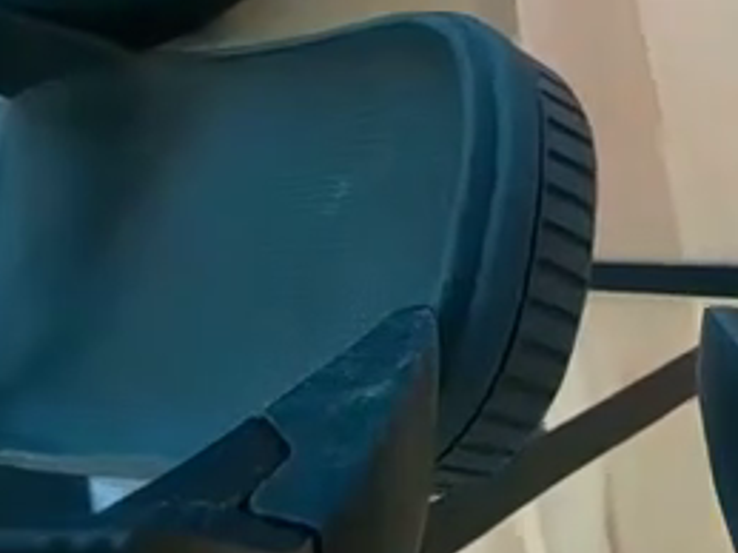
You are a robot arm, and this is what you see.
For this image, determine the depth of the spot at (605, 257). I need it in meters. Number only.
0.33
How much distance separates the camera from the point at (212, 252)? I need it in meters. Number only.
0.16
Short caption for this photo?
Dark teal object with ridged edge
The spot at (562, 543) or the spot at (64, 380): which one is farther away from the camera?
spot at (562, 543)
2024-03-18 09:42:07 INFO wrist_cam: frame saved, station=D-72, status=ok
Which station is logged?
D-72
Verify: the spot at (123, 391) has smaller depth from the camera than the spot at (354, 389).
No.
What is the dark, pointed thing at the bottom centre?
a gripper finger
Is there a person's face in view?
no
